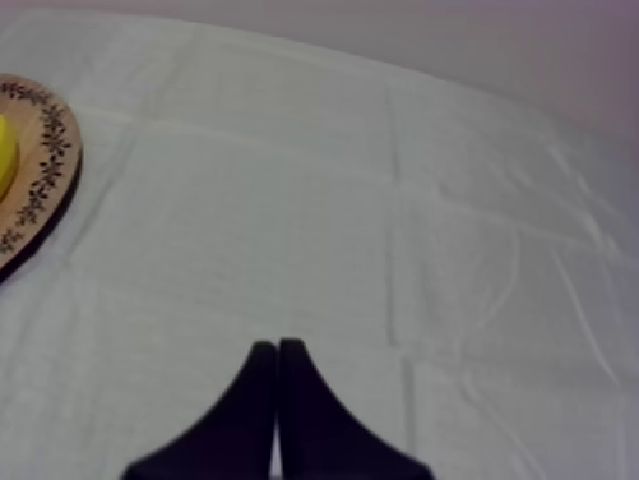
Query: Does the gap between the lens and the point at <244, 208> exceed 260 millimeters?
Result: Yes
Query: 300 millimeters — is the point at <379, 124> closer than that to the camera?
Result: No
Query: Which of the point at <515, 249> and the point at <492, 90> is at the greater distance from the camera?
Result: The point at <492, 90>
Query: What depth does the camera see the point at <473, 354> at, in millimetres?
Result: 342 millimeters
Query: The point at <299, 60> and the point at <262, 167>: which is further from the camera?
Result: The point at <299, 60>
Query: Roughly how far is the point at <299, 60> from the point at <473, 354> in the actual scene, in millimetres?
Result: 383 millimeters
